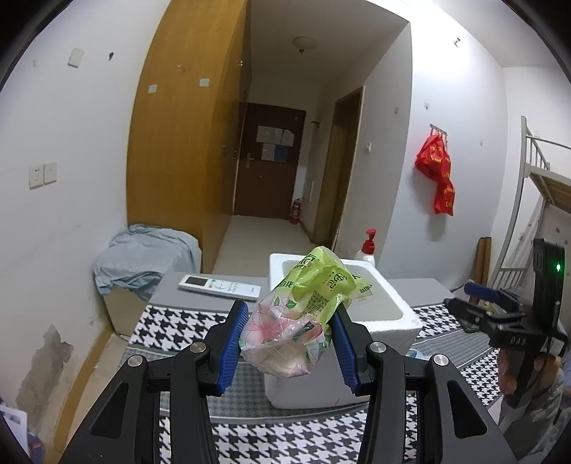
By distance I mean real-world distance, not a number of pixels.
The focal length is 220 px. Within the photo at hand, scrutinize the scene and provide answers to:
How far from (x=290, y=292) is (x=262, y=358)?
0.034 m

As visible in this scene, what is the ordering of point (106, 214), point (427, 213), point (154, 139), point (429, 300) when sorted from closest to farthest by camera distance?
point (429, 300), point (106, 214), point (154, 139), point (427, 213)

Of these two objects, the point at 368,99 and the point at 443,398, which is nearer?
the point at 443,398

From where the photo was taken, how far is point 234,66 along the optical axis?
1293 mm

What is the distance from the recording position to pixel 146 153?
111.0 cm

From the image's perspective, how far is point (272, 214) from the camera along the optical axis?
4.024m

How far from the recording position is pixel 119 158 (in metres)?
0.987

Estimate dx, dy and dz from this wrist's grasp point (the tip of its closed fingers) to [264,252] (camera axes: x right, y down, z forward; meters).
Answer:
(-0.269, 0.011, 2.485)

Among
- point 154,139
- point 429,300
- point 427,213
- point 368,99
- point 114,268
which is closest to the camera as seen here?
point 429,300

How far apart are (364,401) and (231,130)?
8.084ft

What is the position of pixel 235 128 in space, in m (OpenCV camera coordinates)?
(-0.667, -1.551, 2.494)

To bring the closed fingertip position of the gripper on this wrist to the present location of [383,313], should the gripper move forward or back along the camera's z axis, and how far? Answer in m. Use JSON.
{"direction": "forward", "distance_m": 0.141}

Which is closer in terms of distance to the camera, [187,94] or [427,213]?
[187,94]

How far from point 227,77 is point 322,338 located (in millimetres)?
1738

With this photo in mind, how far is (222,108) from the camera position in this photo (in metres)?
1.316

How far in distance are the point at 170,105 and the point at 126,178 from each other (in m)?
0.571

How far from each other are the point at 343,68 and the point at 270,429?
11.280 feet

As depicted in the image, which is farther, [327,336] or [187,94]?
[187,94]

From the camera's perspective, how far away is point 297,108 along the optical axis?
3.316m

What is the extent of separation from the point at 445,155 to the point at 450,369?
67.42 inches

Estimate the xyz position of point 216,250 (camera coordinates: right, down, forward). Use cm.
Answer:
(-72.2, 2.5, 216.5)

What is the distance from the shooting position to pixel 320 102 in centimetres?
313.3

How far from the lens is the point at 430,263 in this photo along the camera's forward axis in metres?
1.650

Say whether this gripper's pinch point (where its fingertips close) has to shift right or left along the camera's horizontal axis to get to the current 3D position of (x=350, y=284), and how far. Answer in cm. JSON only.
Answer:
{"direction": "right", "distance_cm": 3.4}

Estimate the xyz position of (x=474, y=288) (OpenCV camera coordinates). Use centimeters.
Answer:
(25.7, 5.5, 21.6)

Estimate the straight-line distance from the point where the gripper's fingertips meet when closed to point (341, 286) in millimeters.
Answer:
38

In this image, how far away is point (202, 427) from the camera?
0.040 meters
